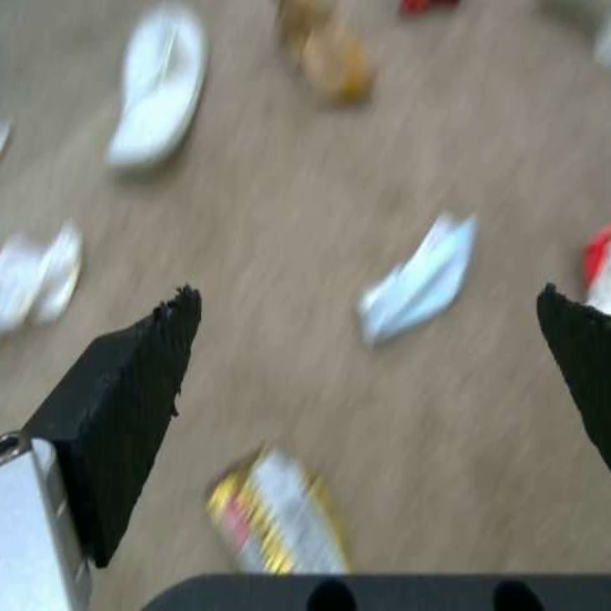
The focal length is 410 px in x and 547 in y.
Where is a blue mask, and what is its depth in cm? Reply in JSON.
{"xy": [418, 280], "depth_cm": 41.4}
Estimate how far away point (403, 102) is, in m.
0.579
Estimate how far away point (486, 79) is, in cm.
61.2
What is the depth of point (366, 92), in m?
0.574
